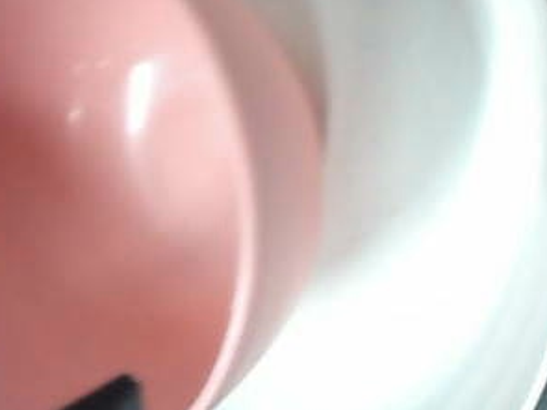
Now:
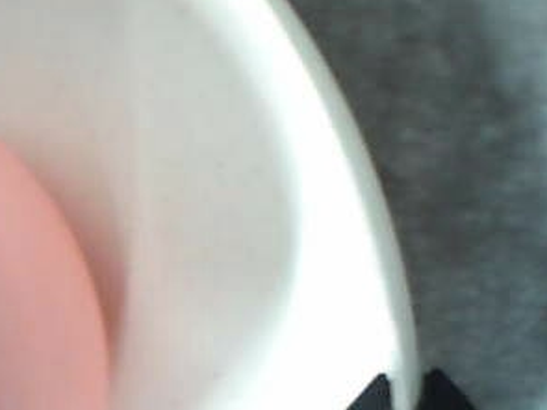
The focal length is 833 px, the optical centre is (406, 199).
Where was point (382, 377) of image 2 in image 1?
moved
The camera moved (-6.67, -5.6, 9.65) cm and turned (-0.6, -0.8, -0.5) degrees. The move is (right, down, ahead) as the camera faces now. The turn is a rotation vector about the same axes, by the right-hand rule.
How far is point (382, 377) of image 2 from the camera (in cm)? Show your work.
Match in image 1: it moved, so can't triangulate
Depth by eye ≈ 11.8 cm
